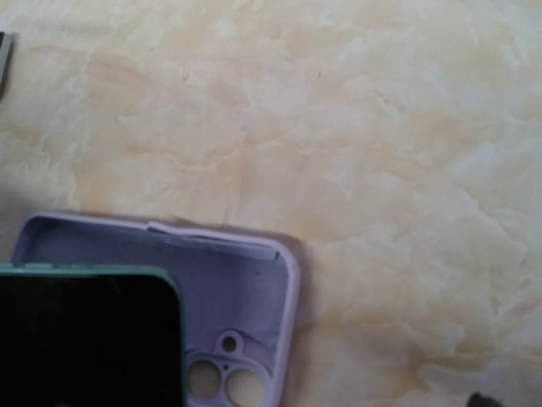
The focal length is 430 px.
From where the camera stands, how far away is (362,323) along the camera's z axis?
6.40 inches

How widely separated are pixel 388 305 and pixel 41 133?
0.22 m

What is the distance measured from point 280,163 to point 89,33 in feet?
0.57

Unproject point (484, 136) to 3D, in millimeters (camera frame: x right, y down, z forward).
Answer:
(95, -29, 175)

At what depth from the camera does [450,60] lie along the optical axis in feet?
0.63

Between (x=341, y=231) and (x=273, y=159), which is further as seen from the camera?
(x=273, y=159)

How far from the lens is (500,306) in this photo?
0.15 meters

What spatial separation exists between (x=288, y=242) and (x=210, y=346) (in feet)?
0.18

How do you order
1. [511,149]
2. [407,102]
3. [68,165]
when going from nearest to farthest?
[511,149] < [407,102] < [68,165]

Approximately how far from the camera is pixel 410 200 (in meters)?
0.17

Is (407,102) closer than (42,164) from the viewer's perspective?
Yes

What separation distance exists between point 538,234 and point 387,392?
0.283 ft

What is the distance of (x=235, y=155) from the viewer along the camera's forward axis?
20.4 cm

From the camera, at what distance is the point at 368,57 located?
0.20m

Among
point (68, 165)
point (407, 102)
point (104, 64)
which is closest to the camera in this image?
point (407, 102)

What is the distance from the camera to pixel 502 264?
15.6 cm

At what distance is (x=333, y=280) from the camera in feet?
0.56

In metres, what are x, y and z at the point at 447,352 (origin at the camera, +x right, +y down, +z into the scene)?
(0.068, 0.056, 0.150)

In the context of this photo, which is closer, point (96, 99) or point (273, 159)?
point (273, 159)

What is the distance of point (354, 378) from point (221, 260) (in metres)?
0.07

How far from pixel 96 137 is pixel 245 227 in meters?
0.11

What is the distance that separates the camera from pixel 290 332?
0.549 ft

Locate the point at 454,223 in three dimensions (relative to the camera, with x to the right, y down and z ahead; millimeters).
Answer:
(76, 8, 167)
